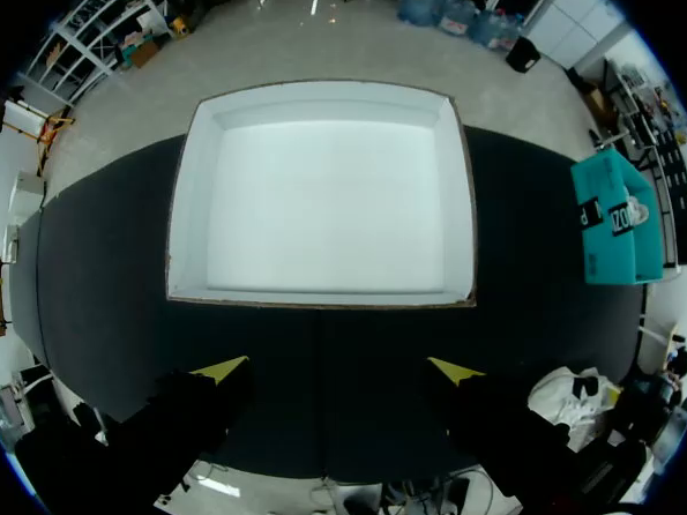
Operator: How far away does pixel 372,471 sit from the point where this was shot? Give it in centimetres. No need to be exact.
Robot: 33 centimetres
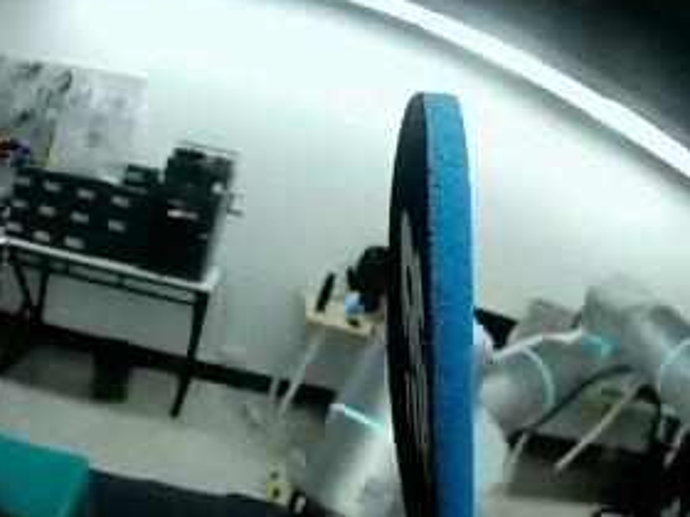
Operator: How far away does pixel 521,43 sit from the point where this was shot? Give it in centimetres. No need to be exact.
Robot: 261 centimetres
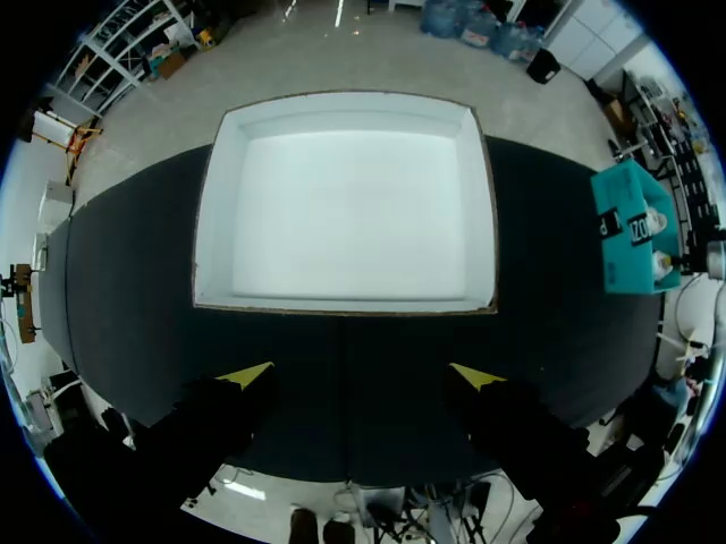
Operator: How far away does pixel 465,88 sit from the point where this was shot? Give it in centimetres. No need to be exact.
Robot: 44 centimetres
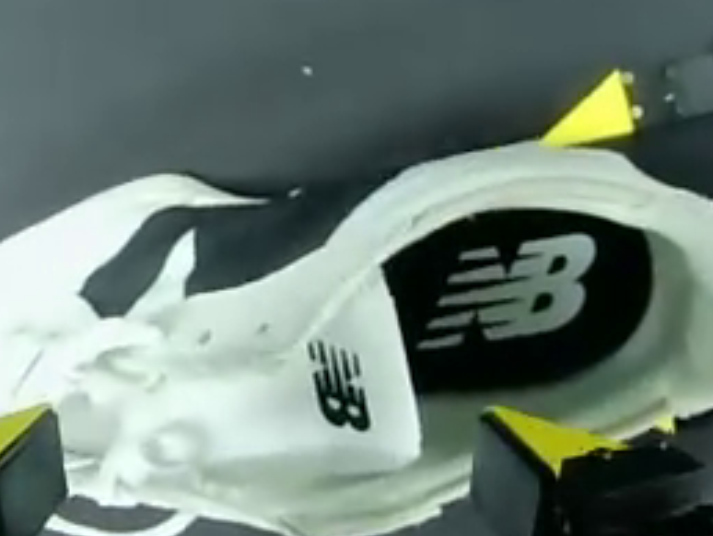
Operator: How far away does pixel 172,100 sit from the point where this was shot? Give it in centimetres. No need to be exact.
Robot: 21 centimetres
